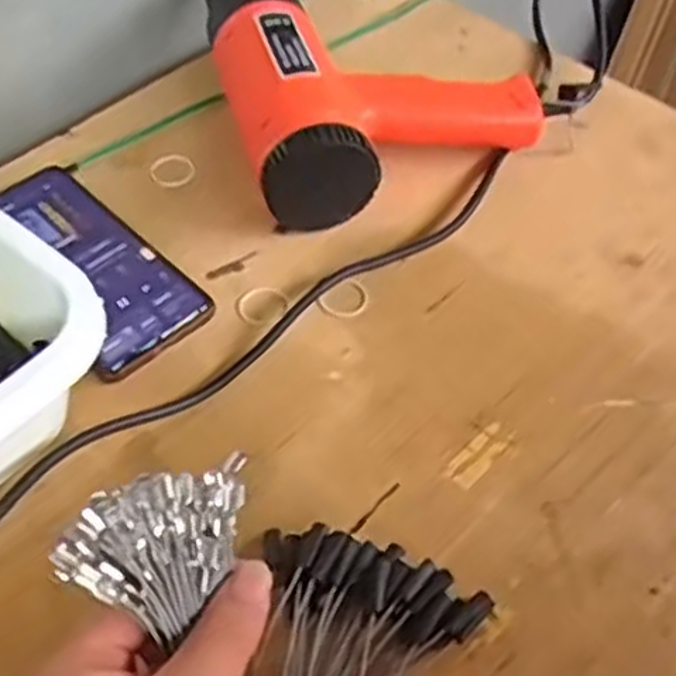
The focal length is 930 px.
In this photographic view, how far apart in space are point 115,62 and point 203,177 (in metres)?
0.17

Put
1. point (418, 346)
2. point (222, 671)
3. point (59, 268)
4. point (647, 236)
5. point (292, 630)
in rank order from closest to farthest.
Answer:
point (222, 671), point (292, 630), point (59, 268), point (418, 346), point (647, 236)

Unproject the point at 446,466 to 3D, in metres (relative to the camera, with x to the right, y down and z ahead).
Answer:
(0.055, 0.065, 0.467)

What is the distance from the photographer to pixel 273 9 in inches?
23.70

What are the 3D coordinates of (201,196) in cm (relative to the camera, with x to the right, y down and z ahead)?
(-8.8, -9.1, 60.1)

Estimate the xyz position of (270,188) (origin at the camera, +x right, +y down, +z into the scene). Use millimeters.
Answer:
(-40, -87, 544)

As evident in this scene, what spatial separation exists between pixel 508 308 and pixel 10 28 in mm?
391

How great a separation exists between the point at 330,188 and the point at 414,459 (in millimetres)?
176

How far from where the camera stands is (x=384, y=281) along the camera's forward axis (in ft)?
1.80

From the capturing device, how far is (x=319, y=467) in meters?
0.47

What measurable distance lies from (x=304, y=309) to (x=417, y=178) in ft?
0.40

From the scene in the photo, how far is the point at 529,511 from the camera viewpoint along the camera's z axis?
0.45 metres

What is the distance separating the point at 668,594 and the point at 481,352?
157 millimetres

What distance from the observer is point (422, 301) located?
543 millimetres

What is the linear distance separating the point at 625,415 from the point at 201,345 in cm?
23.2

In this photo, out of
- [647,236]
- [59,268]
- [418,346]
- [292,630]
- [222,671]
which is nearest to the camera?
[222,671]

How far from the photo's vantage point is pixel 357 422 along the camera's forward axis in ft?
1.59

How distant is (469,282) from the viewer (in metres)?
0.55

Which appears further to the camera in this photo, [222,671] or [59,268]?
[59,268]

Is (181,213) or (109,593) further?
(181,213)

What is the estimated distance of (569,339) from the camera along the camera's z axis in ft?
1.71

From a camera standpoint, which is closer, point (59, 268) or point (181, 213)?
point (59, 268)

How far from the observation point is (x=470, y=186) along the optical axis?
1.976ft
